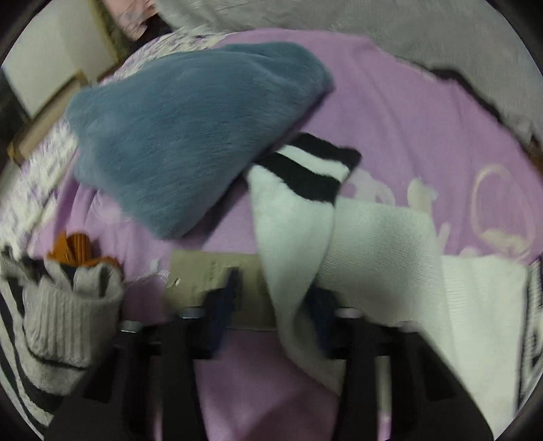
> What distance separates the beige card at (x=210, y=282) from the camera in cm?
11.9 cm.
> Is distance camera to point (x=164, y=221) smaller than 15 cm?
Yes.
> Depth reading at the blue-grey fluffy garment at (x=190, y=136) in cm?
9.8 cm.
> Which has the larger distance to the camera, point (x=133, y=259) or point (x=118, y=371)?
Point (x=133, y=259).
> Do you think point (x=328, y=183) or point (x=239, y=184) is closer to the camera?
Point (x=328, y=183).
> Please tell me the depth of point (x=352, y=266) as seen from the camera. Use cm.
11.0 cm.
